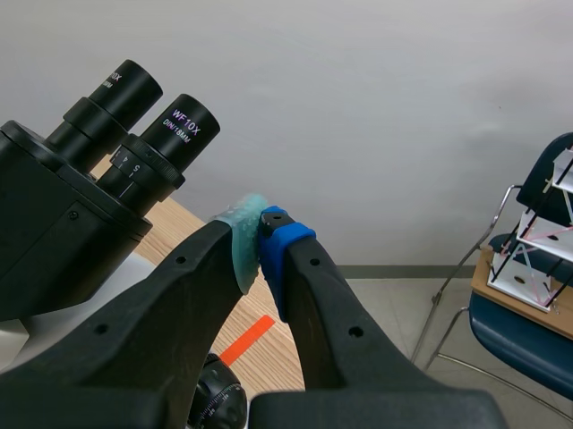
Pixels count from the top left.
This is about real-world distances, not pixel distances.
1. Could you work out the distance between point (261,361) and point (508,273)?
0.89 m
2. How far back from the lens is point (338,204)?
1.28 m
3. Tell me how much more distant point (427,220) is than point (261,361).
0.92 m
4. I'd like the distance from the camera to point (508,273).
1.03 m
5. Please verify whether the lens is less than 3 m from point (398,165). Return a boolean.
true
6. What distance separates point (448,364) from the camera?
1.30 m
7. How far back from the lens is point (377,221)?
1.36 m
